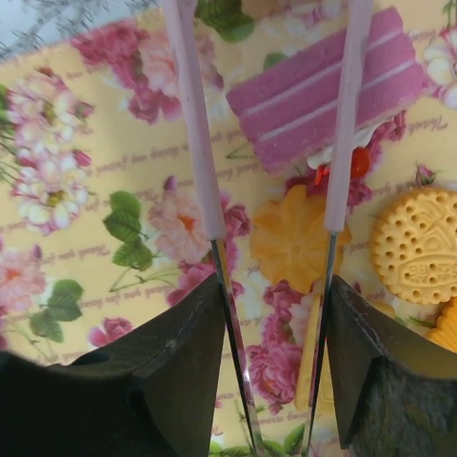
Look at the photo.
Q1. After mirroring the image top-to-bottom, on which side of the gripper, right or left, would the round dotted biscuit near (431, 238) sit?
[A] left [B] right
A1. B

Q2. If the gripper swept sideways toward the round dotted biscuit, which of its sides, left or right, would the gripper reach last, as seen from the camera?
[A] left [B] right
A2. B

